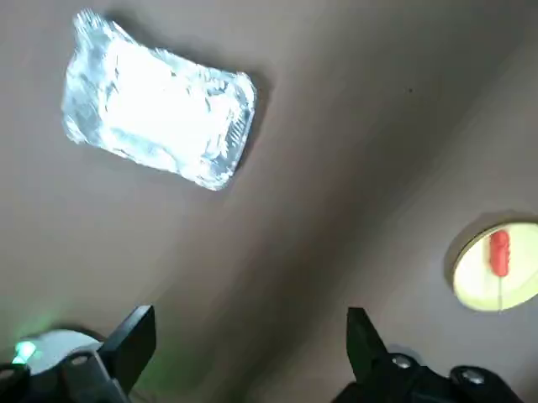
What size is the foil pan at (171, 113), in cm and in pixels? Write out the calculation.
True span ≈ 23.4 cm
Edge pixels: (66, 70), (247, 133)
Span in the image = √((247 - 66)² + (133 - 70)²) = 192 px
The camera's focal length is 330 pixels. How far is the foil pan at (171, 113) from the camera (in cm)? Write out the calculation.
Depth = focal length × true span / span in the image = 330 × 23.4 / 192 = 40.2 cm
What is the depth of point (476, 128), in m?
0.477
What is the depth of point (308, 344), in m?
0.643
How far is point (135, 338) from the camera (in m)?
0.121
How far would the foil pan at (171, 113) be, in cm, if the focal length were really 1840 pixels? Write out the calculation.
Depth = focal length × true span / span in the image = 1840 × 23.4 / 192 = 224.2 cm
